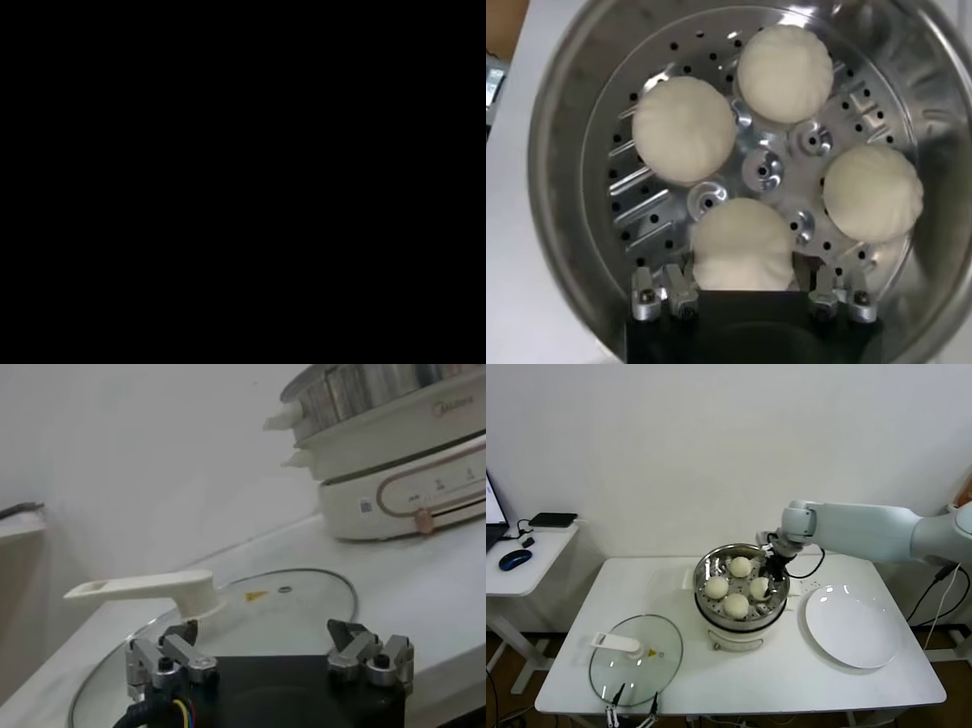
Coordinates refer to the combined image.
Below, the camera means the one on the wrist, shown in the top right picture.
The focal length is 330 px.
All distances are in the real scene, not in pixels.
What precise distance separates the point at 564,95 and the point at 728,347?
16.7 cm

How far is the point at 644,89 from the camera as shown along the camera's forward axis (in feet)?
0.855

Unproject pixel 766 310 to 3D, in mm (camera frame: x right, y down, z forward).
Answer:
(18, 60, 153)

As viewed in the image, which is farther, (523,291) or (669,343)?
(523,291)

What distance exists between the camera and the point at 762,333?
136 mm

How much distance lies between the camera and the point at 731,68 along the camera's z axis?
273mm

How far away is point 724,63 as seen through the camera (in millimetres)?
272

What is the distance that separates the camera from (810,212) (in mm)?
267

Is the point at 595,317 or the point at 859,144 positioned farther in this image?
the point at 859,144

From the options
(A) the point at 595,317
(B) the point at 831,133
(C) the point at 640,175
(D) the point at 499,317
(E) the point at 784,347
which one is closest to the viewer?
(E) the point at 784,347

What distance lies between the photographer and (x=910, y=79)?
268mm

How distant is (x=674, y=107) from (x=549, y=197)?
9.4 centimetres

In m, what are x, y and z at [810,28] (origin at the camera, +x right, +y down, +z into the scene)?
(0.070, -0.133, 0.284)

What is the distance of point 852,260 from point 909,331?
2.64 inches

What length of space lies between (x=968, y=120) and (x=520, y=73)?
1.537 feet

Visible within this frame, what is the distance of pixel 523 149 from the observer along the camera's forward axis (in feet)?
1.280

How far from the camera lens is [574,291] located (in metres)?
0.177
